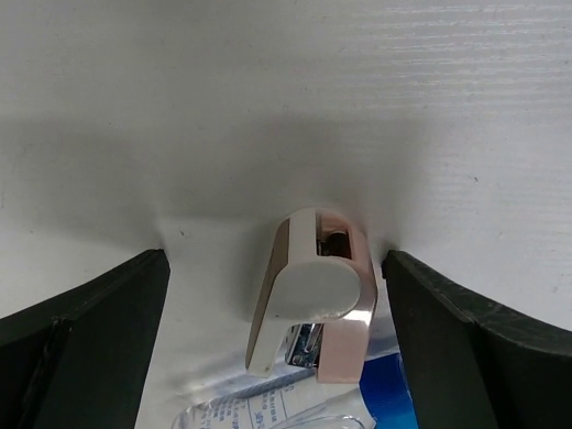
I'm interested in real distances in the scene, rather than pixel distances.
[request] How far is the spot at pixel (73, 116) located from the spot at pixel (240, 391)?
[reply] 136 mm
[request] How far is the spot at pixel (369, 322) located from the spot at pixel (112, 210)?
[reply] 91 mm
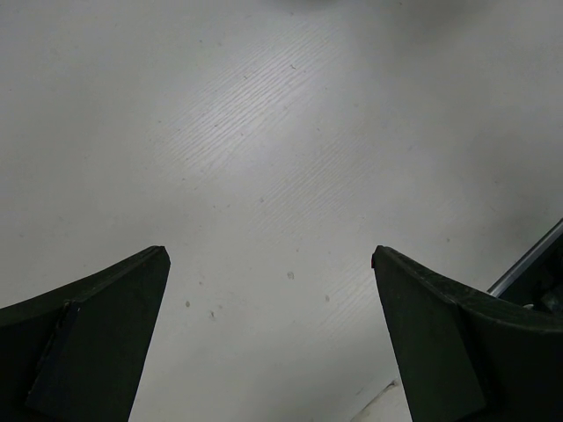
[request] How far is the spot at pixel (386, 339) located from the spot at pixel (550, 129)?
[reply] 310 mm
[request] How far is the spot at pixel (226, 208) located from the spot at pixel (16, 44)?
[reply] 260 mm
